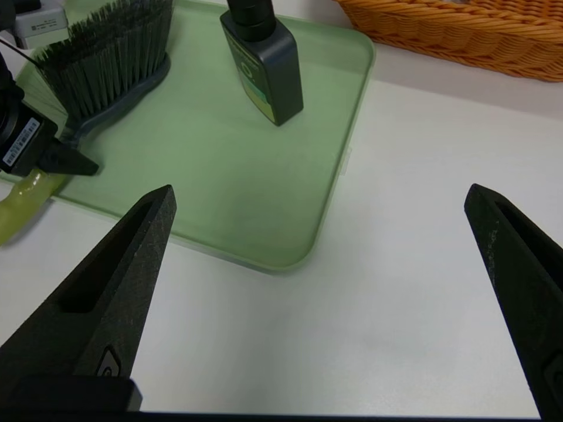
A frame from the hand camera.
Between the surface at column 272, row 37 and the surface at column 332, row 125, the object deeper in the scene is the surface at column 332, row 125.
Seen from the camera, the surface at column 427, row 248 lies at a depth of 13.0 in.
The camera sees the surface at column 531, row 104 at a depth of 14.4 in.
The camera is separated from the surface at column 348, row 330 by 12.4 in.
